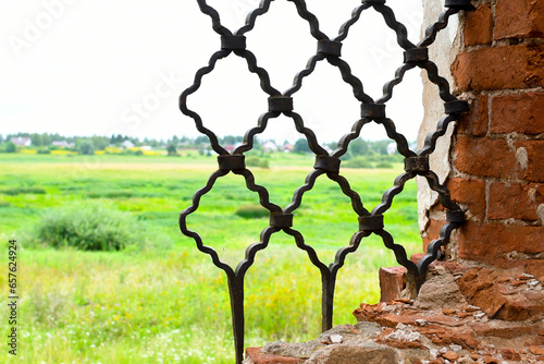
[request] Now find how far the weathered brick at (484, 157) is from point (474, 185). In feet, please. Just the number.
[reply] 0.2
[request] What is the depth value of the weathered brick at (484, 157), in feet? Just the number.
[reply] 4.7
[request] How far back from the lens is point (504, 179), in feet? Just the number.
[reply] 4.6
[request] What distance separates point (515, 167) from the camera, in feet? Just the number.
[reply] 4.6
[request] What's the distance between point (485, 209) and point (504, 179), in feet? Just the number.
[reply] 0.2
